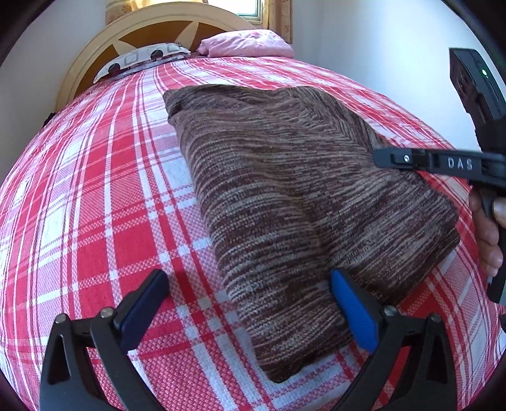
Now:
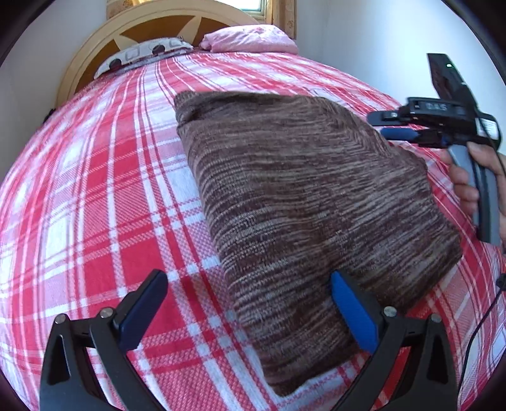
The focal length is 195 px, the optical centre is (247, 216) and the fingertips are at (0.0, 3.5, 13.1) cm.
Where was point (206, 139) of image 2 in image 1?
[196, 126]
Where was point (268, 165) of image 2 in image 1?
[256, 148]
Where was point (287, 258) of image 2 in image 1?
[278, 232]
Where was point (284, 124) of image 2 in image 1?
[271, 115]
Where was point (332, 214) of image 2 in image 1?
[323, 195]
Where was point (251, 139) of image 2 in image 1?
[239, 127]
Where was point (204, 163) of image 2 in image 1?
[194, 147]
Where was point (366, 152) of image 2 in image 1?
[354, 145]
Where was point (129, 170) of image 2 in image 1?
[126, 162]
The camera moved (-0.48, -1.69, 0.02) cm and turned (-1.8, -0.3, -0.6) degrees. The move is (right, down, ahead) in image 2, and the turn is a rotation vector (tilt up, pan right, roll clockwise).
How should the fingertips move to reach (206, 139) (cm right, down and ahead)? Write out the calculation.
Match in image 1: (196, 126)
Lens distortion: too large to triangulate
Depth ≈ 13.7 cm
Right of the camera ≈ -3.1 cm
Down from the camera ≈ -5.8 cm
From the fingertips = (right, down, depth) − fingertips = (-3.1, -5.8, 13.7) − (0.0, 3.5, 13.1) = (-3.1, -9.3, 0.6) cm
Would the fingertips close on that exact spot? no
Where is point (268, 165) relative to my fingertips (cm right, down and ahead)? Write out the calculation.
Match in image 1: (256, 148)
Lens distortion: small
With the camera's turn undone = (256, 148) rotated by (1.8, 0.3, 0.6) degrees = (258, 141)
Shift in y = 141 − 165 = -24 px
Pixels from centre = 141 − 216 = -75 px
Depth = (focal length × move down − pixels from centre × move ahead) / shift = (195 × (-1.69) − (-75) × 0.02) / (-24) = (-329.55 − (-1.5)) / (-24) = -328.05 / (-24) = 13.7 cm
Right of the camera = (x − centre x) × depth / focal length = (268 − 247) × 13.7 / 195 = 1.5 cm
Down from the camera = (y − centre y) × depth / focal length = (165 − 216) × 13.7 / 195 = -3.6 cm
From the fingertips = (right, down, depth) − fingertips = (1.5, -3.6, 13.7) − (0.0, 3.5, 13.1) = (1.5, -7.1, 0.6) cm
Would the fingertips close on that exact spot? no
